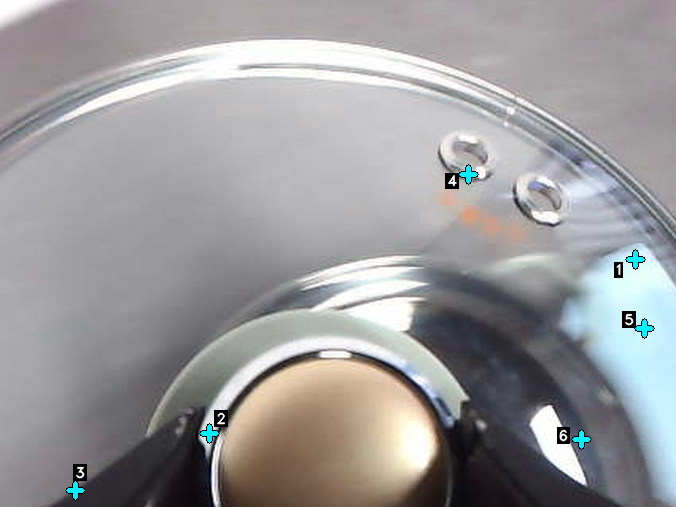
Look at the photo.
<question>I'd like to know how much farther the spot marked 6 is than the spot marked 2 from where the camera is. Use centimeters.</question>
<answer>7.2</answer>
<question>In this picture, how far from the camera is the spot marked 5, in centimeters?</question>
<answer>19.5</answer>
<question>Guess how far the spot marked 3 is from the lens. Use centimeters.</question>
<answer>9.6</answer>
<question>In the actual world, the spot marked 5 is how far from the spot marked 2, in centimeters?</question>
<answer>13.1</answer>
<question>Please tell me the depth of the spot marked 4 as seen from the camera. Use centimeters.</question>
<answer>21.5</answer>
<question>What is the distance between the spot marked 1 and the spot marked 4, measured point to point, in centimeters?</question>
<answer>5.2</answer>
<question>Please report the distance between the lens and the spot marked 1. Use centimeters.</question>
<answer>19.9</answer>
